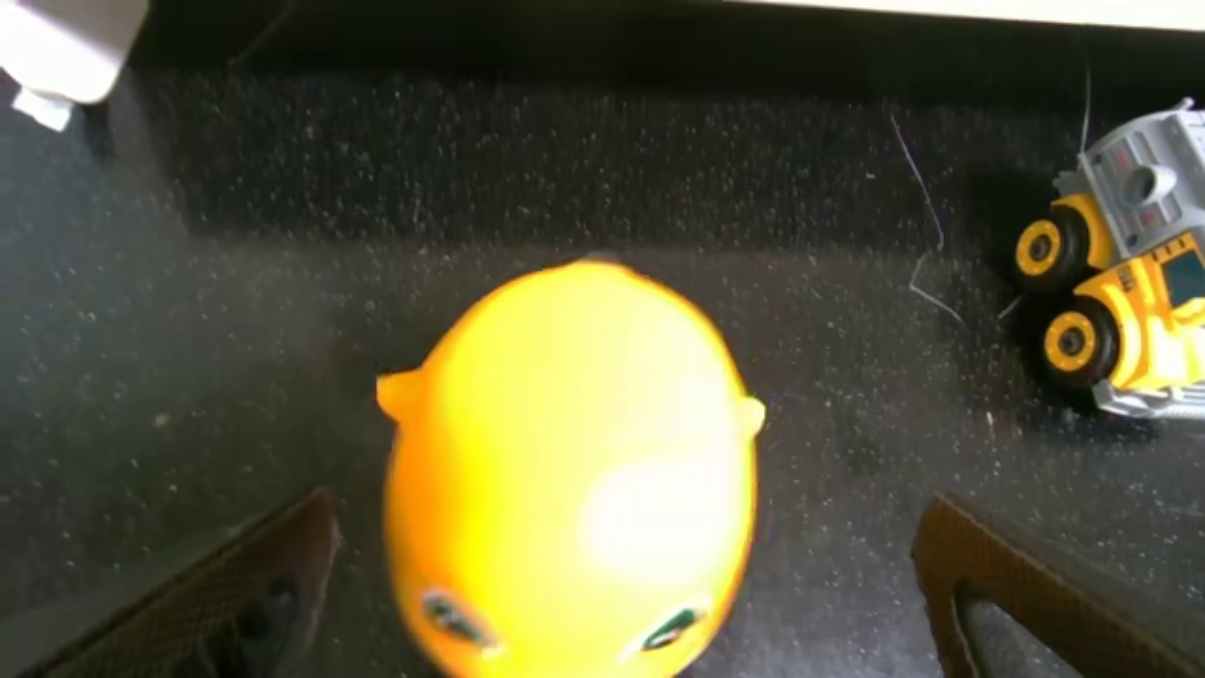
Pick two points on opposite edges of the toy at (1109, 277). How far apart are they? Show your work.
Physical size: about 10.3 cm
Opposite edges: (1109, 134), (1109, 409)
Size in pixels = 409 - 134 = 275 px
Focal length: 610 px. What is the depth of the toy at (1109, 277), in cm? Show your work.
Distance from the camera = focal length * physical size / size in pixels = 610 * 10.3 / 275 = 22.8 cm
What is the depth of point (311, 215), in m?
0.259
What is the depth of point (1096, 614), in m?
0.064
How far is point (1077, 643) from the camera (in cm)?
6.5
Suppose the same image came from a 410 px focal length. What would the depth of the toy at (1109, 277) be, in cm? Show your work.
Distance from the camera = focal length * physical size / size in pixels = 410 * 10.3 / 275 = 15.4 cm
